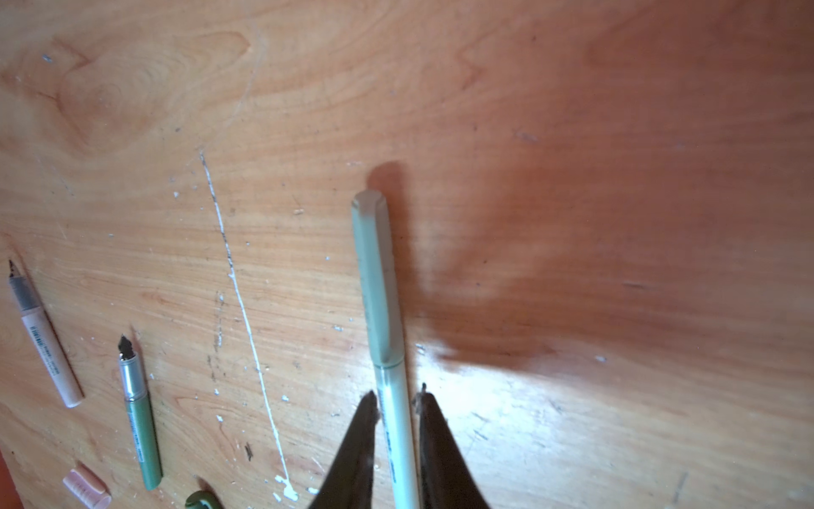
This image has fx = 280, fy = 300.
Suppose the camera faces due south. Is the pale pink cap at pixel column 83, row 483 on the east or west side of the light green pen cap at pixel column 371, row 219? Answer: East
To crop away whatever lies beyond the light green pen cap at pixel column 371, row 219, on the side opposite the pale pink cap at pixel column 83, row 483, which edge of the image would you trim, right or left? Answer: Right
